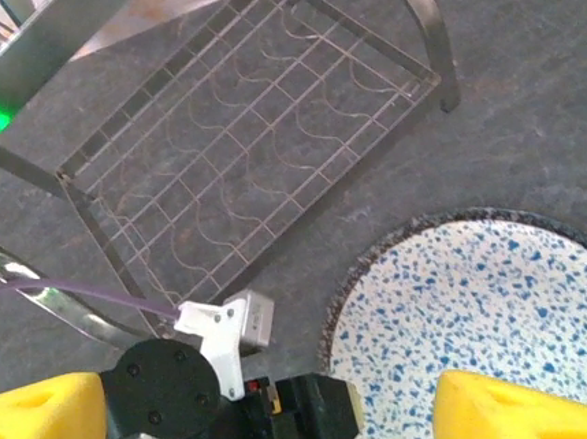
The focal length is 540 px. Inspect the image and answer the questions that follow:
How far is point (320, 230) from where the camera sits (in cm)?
56.0

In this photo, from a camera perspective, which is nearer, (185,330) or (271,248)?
(185,330)

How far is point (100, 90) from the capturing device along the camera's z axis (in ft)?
2.489

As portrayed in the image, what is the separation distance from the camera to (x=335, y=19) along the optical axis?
0.595 m

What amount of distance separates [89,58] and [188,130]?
0.283m

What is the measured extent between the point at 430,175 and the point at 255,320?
0.816ft

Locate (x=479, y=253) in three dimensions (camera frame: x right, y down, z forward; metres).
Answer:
(0.165, 0.030, 0.486)

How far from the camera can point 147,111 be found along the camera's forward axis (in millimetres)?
657

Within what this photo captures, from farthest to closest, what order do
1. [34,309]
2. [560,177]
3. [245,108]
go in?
[34,309]
[245,108]
[560,177]

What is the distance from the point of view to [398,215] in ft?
1.759

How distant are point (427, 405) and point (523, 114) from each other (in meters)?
0.289

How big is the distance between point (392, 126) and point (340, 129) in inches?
3.13

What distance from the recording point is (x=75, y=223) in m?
0.688

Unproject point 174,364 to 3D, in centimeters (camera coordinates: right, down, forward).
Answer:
(-6.3, 7.7, 28.3)

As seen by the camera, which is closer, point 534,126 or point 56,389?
point 56,389

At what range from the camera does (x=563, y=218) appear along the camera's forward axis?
0.483m

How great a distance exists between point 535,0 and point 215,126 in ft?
1.221

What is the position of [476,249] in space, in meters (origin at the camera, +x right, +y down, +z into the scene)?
(0.163, 0.026, 0.488)

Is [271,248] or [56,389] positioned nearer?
[56,389]

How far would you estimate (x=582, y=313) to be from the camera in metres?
0.439

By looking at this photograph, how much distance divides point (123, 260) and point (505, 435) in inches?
22.56

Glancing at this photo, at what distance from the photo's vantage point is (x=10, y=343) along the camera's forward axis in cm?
65.9

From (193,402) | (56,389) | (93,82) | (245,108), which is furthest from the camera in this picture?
(93,82)
